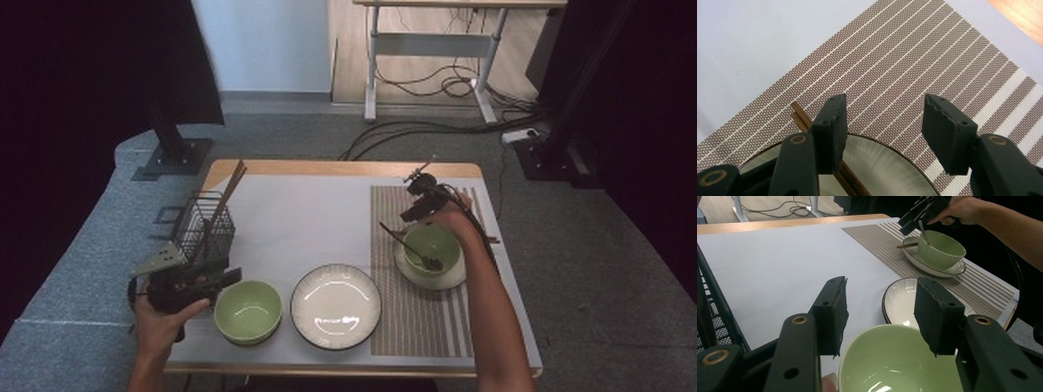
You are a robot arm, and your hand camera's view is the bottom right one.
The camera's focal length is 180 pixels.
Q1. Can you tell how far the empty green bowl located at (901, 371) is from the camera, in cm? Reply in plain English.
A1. The distance from the camera to the empty green bowl located at (901, 371) is 19.4 cm.

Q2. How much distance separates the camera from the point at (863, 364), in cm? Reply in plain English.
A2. The camera is separated from the point at (863, 364) by 17.6 cm.

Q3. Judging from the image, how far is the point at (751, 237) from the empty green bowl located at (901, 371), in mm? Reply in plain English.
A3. Measured in 3D, the distance from the point at (751, 237) to the empty green bowl located at (901, 371) is 402 mm.

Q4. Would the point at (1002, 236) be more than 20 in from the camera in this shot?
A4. Nope

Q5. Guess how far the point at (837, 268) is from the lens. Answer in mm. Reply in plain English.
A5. From the lens, the point at (837, 268) is about 376 mm away.

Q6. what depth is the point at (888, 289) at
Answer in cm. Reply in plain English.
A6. The range from the camera to the point at (888, 289) is 30.3 cm.

